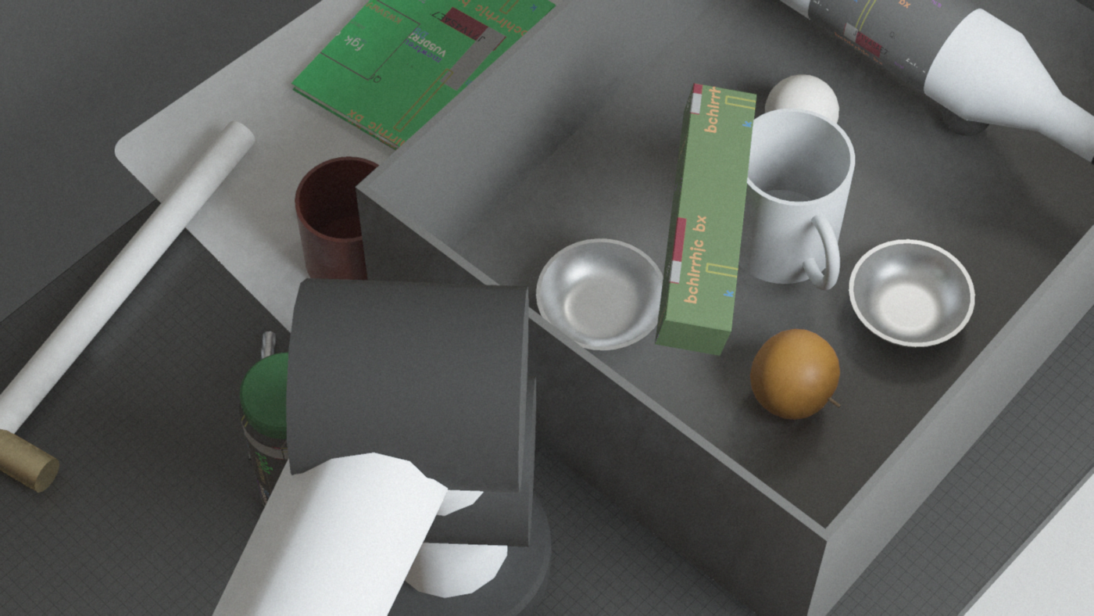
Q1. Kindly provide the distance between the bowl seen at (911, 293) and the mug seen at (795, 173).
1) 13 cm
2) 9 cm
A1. 1

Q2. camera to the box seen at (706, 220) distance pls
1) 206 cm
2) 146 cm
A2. 2

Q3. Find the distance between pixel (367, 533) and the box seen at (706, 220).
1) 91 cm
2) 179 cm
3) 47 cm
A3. 3

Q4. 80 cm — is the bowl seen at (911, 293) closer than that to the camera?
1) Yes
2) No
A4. 2

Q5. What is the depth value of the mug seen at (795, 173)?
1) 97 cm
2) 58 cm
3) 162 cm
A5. 3

